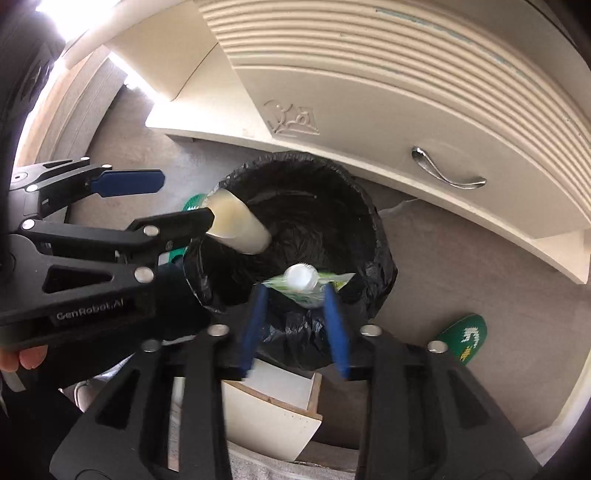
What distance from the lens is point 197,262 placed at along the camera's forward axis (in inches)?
10.86

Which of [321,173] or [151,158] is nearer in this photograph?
[321,173]

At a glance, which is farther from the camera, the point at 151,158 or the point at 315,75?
the point at 151,158

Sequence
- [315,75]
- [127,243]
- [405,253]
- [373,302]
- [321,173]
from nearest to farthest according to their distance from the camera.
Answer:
[127,243], [315,75], [373,302], [321,173], [405,253]

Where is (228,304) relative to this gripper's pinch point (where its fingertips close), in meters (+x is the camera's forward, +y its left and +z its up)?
(0.144, 0.084, -0.054)

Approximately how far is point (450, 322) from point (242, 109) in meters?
0.60

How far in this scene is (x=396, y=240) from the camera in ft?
1.32

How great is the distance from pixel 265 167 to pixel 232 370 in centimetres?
26.4

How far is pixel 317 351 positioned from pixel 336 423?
330mm

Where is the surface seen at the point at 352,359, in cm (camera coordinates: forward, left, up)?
(6.4, -1.9, -4.1)

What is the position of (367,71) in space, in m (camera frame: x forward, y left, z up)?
(0.148, -0.062, 0.137)

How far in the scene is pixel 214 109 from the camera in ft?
1.31

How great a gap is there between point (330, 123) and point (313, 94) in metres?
0.06

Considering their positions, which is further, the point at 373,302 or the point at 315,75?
the point at 373,302

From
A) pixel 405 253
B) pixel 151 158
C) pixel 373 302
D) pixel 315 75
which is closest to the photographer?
pixel 315 75

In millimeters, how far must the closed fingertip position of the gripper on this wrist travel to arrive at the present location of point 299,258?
268

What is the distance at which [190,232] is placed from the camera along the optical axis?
11.4 cm

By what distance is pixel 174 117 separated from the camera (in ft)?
1.38

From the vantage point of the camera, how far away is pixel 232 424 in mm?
262

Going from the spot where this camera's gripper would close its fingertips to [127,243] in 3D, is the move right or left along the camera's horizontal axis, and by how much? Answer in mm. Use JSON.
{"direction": "left", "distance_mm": 65}

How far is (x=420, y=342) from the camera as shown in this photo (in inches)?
14.51

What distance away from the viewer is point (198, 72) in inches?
16.91

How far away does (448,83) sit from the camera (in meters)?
0.12

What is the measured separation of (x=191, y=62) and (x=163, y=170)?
0.30 meters

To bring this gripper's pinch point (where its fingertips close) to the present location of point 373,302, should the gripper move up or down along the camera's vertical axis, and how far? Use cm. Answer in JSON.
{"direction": "down", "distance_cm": 4.5}

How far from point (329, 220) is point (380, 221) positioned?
14.1cm

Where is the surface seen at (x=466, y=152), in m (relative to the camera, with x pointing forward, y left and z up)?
(0.183, -0.189, 0.089)
